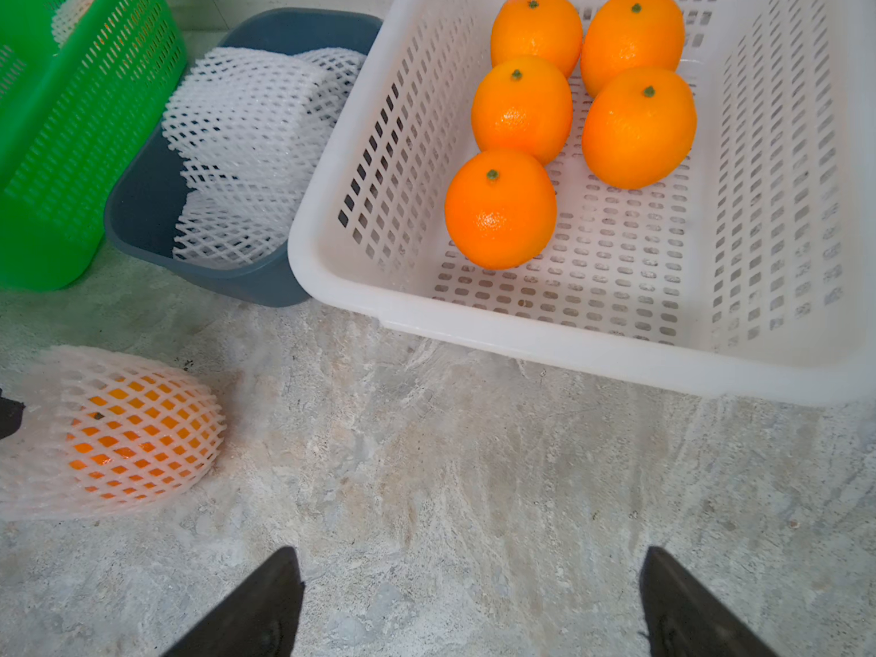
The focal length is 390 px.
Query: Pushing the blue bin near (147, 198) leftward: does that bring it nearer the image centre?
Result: no
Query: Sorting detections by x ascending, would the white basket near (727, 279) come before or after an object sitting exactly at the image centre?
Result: after
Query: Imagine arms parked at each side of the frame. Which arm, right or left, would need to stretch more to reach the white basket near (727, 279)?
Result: left
